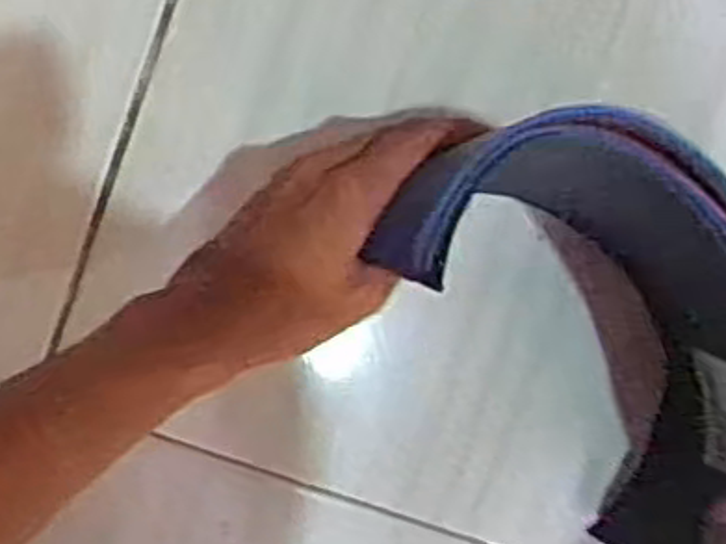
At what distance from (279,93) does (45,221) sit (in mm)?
146

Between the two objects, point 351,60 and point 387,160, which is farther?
point 351,60

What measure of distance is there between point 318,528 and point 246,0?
0.29 m

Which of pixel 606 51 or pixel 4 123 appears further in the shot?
pixel 606 51

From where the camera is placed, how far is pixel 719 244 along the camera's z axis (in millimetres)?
475

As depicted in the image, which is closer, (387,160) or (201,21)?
(387,160)

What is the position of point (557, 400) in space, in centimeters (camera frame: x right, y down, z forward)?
(10.5, 7.0, 64.3)

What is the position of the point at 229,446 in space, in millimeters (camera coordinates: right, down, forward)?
(-72, 94, 617)

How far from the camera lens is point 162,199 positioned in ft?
2.02

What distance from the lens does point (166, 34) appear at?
624 mm

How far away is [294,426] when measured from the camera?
0.62 meters

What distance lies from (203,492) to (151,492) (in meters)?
0.03

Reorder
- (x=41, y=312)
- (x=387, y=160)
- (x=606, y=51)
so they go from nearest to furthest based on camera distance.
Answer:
(x=387, y=160), (x=41, y=312), (x=606, y=51)

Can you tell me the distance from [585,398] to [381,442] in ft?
0.41

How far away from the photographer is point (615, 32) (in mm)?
663

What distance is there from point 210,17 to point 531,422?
28.4 cm

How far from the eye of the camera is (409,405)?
67.6 centimetres

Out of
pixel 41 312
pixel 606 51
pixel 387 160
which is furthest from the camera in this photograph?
pixel 606 51

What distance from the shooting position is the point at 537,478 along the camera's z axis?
2.149 ft

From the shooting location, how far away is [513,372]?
651 millimetres

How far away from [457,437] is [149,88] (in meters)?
0.26

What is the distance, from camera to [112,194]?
61.6cm

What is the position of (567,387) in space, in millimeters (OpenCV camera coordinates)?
(110, 63, 641)
